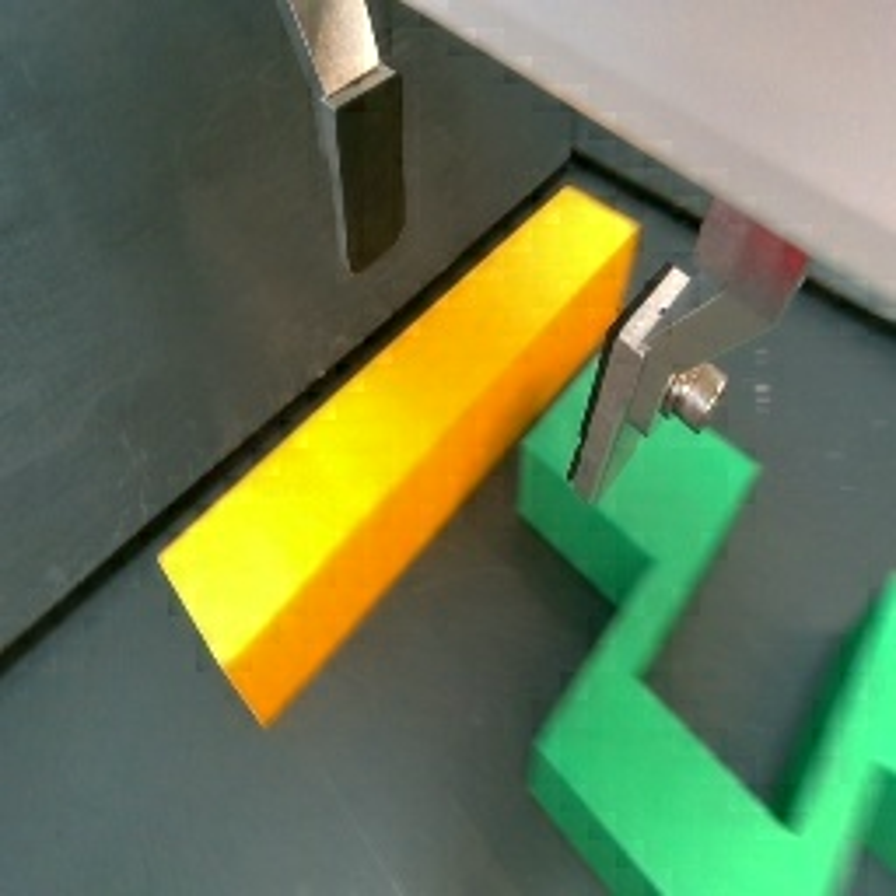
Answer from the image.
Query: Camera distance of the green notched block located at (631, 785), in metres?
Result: roughly 0.13 m
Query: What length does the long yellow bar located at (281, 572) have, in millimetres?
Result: roughly 196 mm
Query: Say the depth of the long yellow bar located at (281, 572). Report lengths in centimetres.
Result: roughly 16 cm
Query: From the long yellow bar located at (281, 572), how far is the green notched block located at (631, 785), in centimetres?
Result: roughly 10 cm
